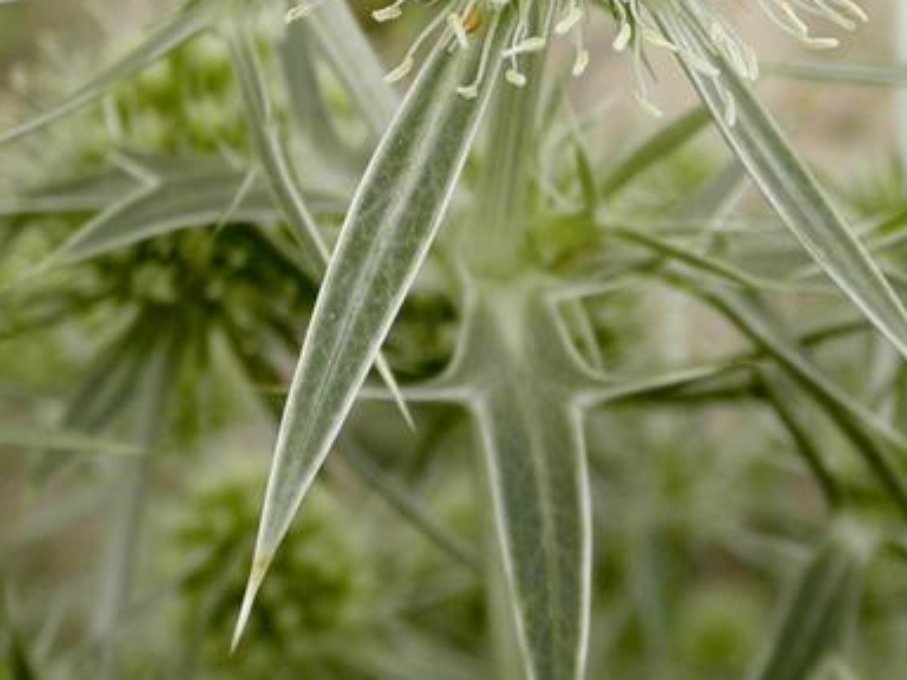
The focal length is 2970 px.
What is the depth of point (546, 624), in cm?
8.0
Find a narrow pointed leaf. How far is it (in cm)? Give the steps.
Position in the image: (374, 267)
Edges: (237, 626), (504, 12)
Apparent size = sqrt((504 - 237)**2 + (626 - 12)**2) = 670 px
True size ~ 1.7 cm
Depth = focal length * true size / apparent size = 2970 * 1.7 / 670 = 7.5 cm
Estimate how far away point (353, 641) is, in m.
0.118
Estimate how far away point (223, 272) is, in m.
0.101
